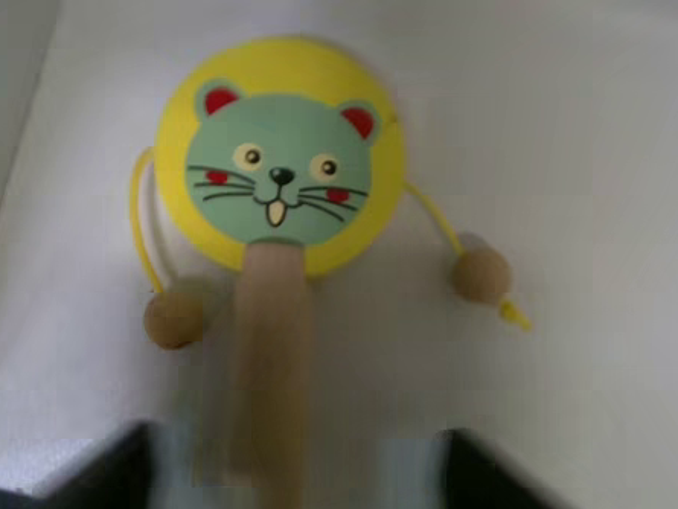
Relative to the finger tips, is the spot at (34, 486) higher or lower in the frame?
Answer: In the frame, the spot at (34, 486) appears lower than the finger tips.
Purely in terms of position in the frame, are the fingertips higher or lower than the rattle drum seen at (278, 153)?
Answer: The fingertips are lower in the frame.
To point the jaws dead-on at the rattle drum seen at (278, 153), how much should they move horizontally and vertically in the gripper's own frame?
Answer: It's 0.5cm left and 4.7cm up in the gripper's frame.
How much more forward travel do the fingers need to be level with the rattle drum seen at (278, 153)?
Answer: About 3.5cm, forward only.
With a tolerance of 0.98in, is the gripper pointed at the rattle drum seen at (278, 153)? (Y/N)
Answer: N
